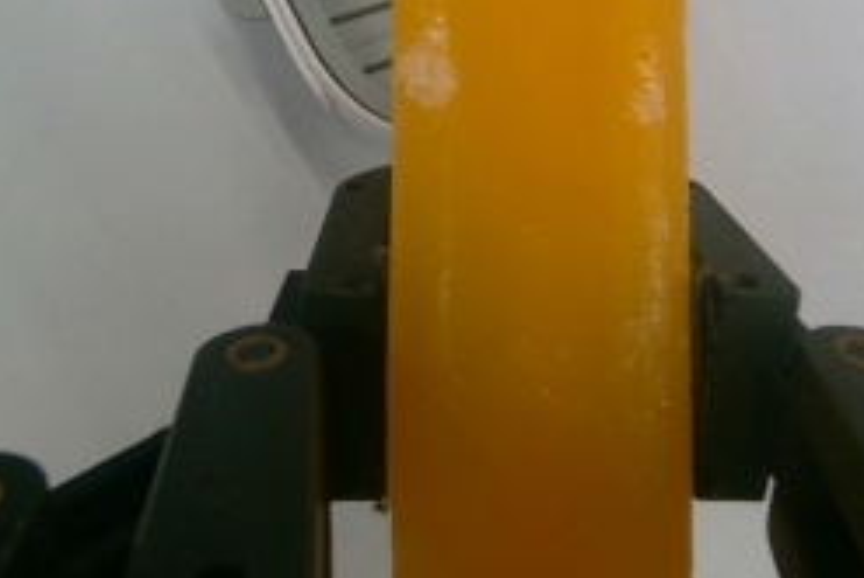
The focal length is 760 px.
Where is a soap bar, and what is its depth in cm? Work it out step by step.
Pixel: (540, 355)
Edges: (393, 192), (683, 192)
Apparent span = 683 − 393 = 290 px
Real span ≈ 2.9 cm
Depth = focal length × real span / apparent span = 760 × 2.9 / 290 = 7.6 cm
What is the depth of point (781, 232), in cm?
23.8
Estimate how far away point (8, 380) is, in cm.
22.0
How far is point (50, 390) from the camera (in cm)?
22.0
